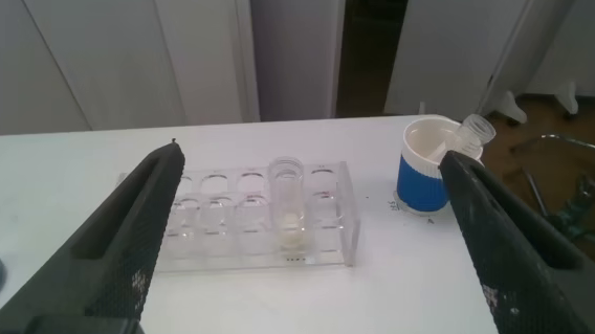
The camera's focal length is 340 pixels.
Depth to the rack at 347,217, please.
A. 31.5 cm
B. 4.9 cm
C. 9.1 cm
D. 17.0 cm
-> A.
Point 543,20 is how far from the camera?
A. 42.7 cm
B. 92.7 cm
C. 136.5 cm
D. 62.9 cm
-> C.
Checking: how far is point 276,293 from the rack at 347,217?
A. 20.9 cm
B. 10.0 cm
-> B.
So how far away from us is point 181,105 in this picture?
A. 398.1 cm
B. 122.0 cm
C. 220.4 cm
-> B.
Can you tell how far point 496,16 is from the camera?
A. 485.5 cm
B. 197.2 cm
C. 309.4 cm
D. 125.7 cm
-> D.
Report the depth value at point 202,331.
A. 29.7 cm
B. 81.3 cm
C. 49.1 cm
D. 134.5 cm
-> A.
Point 175,327 is how far from point 543,20?
A. 117.6 cm
B. 167.0 cm
C. 237.1 cm
D. 82.8 cm
-> B.
